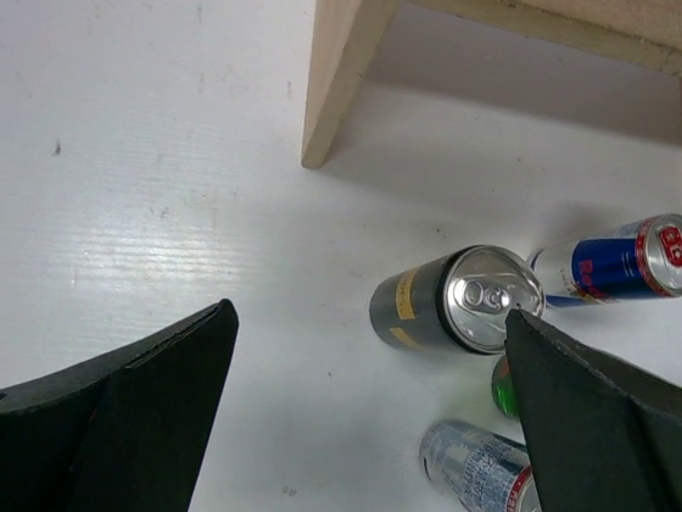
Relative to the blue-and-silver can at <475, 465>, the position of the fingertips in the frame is higher.
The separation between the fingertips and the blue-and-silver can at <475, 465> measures 0.183 m.
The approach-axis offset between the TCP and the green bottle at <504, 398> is 0.073 m.
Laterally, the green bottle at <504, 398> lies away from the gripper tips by 0.096 m to the right.
